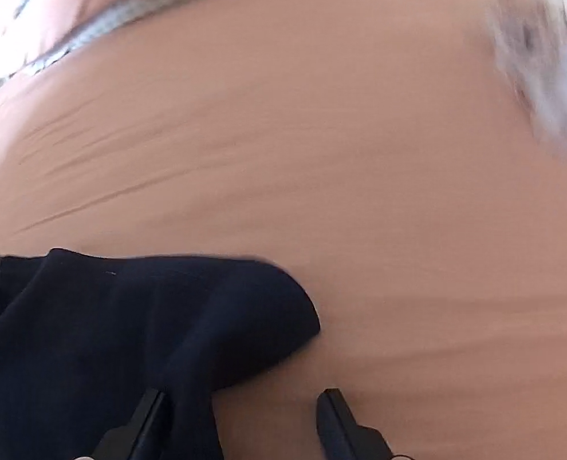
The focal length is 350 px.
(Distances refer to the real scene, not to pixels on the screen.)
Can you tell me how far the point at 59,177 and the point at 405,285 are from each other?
0.33 metres

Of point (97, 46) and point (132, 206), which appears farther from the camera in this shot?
point (97, 46)

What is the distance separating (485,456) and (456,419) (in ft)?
0.07

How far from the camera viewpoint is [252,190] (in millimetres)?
210

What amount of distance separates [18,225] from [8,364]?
0.659 ft

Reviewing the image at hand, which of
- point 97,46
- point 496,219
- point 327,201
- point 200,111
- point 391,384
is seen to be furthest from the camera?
point 97,46

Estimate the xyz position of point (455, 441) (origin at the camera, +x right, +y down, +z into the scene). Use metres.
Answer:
(0.068, 0.075, 0.106)

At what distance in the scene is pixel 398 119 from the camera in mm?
213

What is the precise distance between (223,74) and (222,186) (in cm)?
16.1

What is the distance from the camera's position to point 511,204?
0.523 feet

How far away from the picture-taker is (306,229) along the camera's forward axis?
182 mm

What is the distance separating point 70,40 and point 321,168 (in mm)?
717

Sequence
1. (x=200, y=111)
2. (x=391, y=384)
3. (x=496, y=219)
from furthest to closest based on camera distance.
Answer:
(x=200, y=111), (x=496, y=219), (x=391, y=384)

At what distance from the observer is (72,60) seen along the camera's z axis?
65.0 cm

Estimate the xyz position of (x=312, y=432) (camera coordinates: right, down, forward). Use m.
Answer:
(0.013, 0.078, 0.122)

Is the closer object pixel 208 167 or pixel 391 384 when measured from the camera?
pixel 391 384

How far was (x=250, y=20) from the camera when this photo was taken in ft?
1.30

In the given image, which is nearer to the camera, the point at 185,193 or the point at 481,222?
the point at 481,222

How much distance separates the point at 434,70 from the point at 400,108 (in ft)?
0.21

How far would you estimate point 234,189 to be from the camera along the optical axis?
0.21m

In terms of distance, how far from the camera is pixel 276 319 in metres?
0.14

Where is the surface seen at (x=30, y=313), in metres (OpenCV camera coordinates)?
(-0.140, 0.040, 0.158)

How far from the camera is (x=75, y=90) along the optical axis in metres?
0.48
